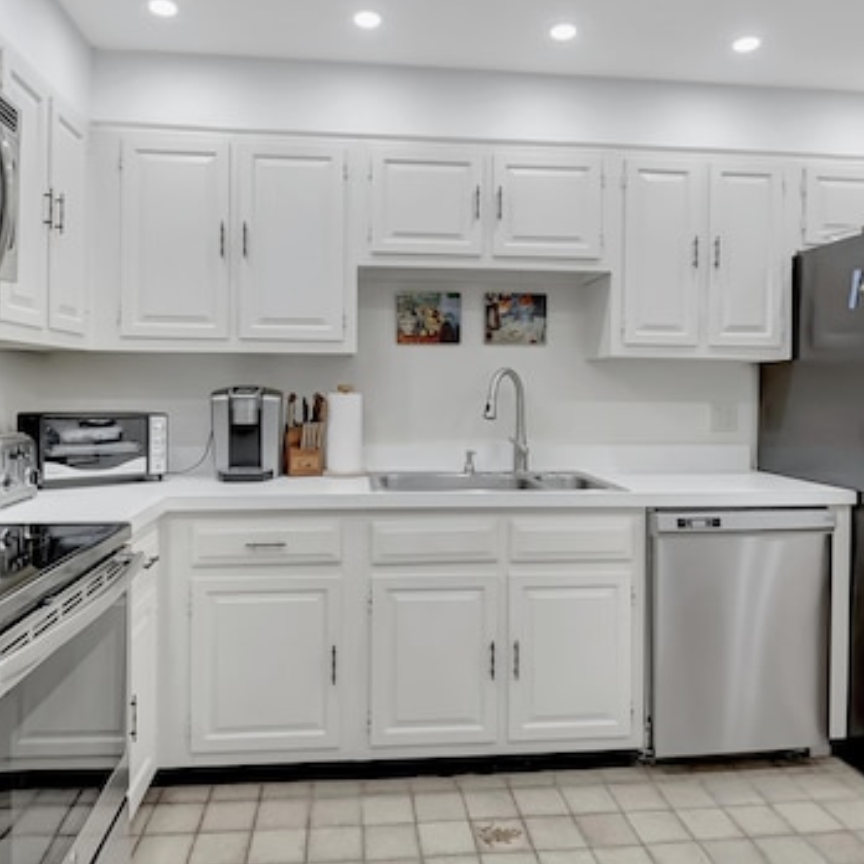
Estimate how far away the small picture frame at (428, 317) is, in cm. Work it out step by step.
Edges: (395, 317), (461, 317)
Physical size ≈ 27.1 cm
Apparent size = 461 - 395 = 66 px
Focal length ≈ 780 px
Distance = focal length * physical size / apparent size = 780 * 27.1 / 66 = 320.3 cm
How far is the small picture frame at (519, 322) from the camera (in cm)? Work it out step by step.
Edges: (484, 318), (547, 318)
Physical size ≈ 26.3 cm
Apparent size = 547 - 484 = 63 px
Distance = focal length * physical size / apparent size = 780 * 26.3 / 63 = 325.6 cm
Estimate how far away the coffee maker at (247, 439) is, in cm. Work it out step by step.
Edges: (247, 386), (247, 481)
Physical size ≈ 34.0 cm
Apparent size = 481 - 386 = 95 px
Distance = focal length * physical size / apparent size = 780 * 34.0 / 95 = 279.2 cm
